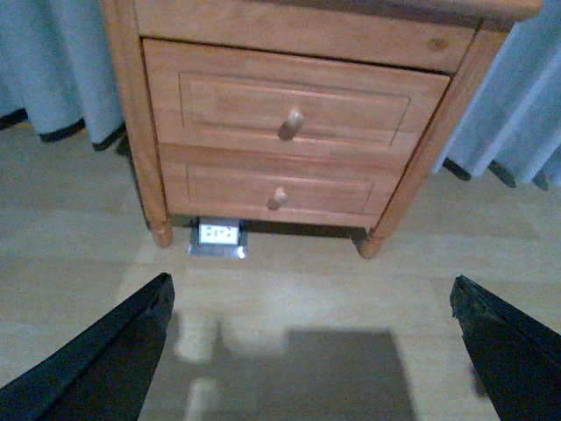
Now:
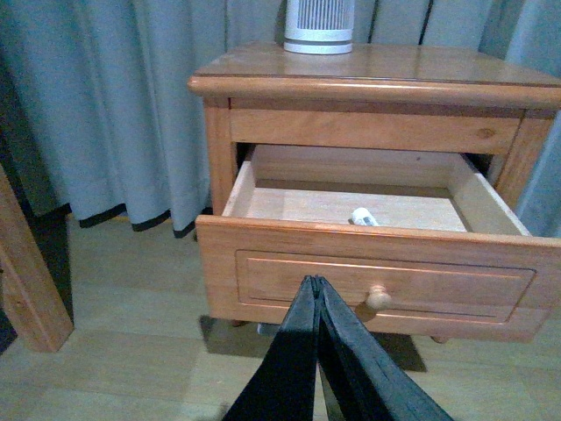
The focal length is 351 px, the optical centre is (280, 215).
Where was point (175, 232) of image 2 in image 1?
[93, 145]
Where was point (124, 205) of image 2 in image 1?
[24, 111]
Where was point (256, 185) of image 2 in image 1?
hidden
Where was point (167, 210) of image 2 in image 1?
[81, 120]
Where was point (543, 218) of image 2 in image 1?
[475, 140]
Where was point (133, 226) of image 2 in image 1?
[40, 136]
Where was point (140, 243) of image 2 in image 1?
[51, 156]
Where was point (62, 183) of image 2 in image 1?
out of view
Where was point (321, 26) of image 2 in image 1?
out of view
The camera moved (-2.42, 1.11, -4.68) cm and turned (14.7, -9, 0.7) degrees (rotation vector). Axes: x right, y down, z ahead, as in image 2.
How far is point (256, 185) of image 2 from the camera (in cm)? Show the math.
Same point in image 1: hidden, so can't triangulate
Depth ≈ 61.1 cm
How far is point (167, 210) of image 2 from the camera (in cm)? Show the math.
Same point in image 1: (81, 120)
Lens distortion: small
With the camera's turn undone = (81, 120) rotated by (-14.7, 9, -0.7) degrees = (153, 218)
Disparity in x = 153 - 167 = -14 px
Pixels from centre = 153 - 280 = -127 px
Depth = (focal length × move right - pixels from centre × move ahead) / disparity = (351 × (-2.42) - (-127) × (-4.68)) / (-14) = (-849.42 - 594.36) / (-14) = -1443.78 / (-14) = 103.1 cm
